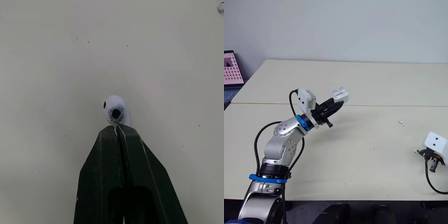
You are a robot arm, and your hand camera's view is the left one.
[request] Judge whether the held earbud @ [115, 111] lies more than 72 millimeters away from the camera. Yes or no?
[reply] Yes.
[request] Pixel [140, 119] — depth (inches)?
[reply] Approx. 4.2 inches.
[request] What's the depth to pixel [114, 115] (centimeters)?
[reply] Approx. 10.4 centimeters.
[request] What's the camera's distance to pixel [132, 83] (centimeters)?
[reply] Approx. 11.1 centimeters.
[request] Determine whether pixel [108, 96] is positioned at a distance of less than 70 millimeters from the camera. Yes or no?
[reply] No.
